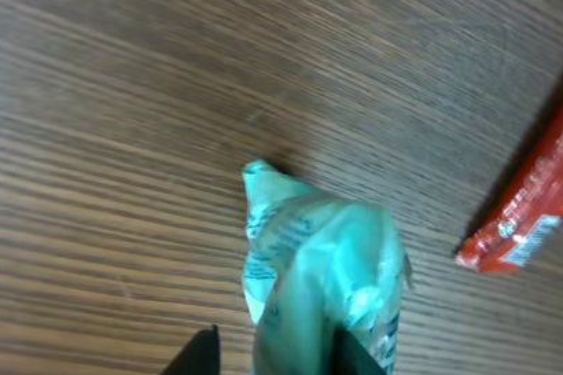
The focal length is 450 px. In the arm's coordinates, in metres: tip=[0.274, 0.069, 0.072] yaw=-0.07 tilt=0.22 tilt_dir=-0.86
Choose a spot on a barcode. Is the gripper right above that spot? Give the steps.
Barcode: at (527, 246)
Where the gripper would land: (273, 352)
Error right in the image ≈ 0.124 m
Error up in the image ≈ -0.046 m (measured in the arm's xy plane; from this camera angle, the point appears above the landing spot)
Image right, in the arm's axes = (cos(yaw), sin(yaw)) = (cos(-0.07), sin(-0.07)) = (0.998, -0.070)
Image up, in the arm's axes = (-sin(yaw), cos(yaw)) = (0.070, 0.998)
Move = error right * image right + error up * image up = 0.124 * (0.998, -0.070) + (-0.046) * (0.070, 0.998) = (0.121, -0.055) m
Target = tip + move = (0.274, 0.069) + (0.121, -0.055) = (0.395, 0.014) m
Distance to move = sqrt(0.121^2 + (-0.055)^2) = 0.133 m
Lined up (within 0.02 m)? 0.133 >= 0.02, so no
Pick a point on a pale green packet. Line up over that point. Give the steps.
Pale green packet: at (326, 269)
Where the gripper would land: (273, 352)
Error right in the image ≈ 0.012 m
Error up in the image ≈ 0.020 m
Image right, in the arm's axes = (cos(yaw), sin(yaw)) = (cos(-0.07), sin(-0.07)) = (0.998, -0.070)
Image up, in the arm's axes = (-sin(yaw), cos(yaw)) = (0.070, 0.998)
Move = error right * image right + error up * image up = 0.012 * (0.998, -0.070) + 0.020 * (0.070, 0.998) = (0.013, 0.019) m
Target = tip + move = (0.274, 0.069) + (0.013, 0.019) = (0.287, 0.088) m
Distance to move = sqrt(0.013^2 + 0.019^2) = 0.023 m
Lined up already (within 0.02 m)? 0.023 >= 0.02, so no
